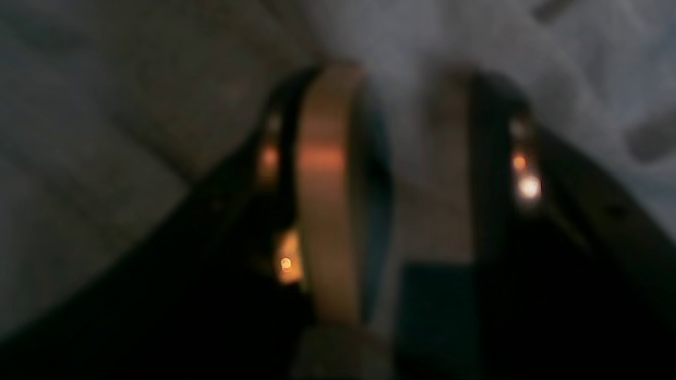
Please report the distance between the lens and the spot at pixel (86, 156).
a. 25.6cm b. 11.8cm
b
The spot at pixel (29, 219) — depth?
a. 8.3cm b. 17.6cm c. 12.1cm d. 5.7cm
c
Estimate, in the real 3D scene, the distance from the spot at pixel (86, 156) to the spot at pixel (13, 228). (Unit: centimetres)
2.0cm.
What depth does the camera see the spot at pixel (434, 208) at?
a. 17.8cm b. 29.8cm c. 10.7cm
c
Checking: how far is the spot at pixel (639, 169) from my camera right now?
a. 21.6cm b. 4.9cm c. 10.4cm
c
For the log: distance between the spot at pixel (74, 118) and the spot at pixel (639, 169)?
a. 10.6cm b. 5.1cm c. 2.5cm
a
